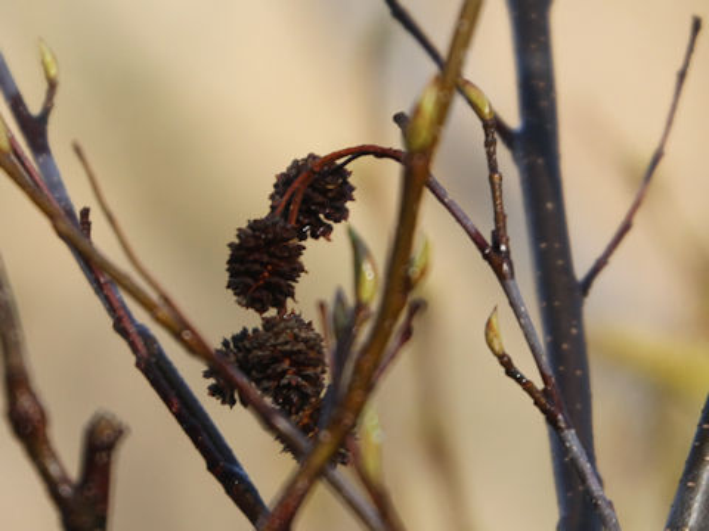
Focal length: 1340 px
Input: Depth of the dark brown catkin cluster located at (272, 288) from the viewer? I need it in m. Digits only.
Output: 0.153
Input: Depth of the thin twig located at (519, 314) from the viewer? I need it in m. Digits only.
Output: 0.153
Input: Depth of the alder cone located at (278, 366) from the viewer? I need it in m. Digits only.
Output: 0.145
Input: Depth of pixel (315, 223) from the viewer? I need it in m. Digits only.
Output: 0.164
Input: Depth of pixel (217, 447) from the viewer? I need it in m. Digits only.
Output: 0.153
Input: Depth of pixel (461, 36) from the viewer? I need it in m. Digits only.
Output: 0.103
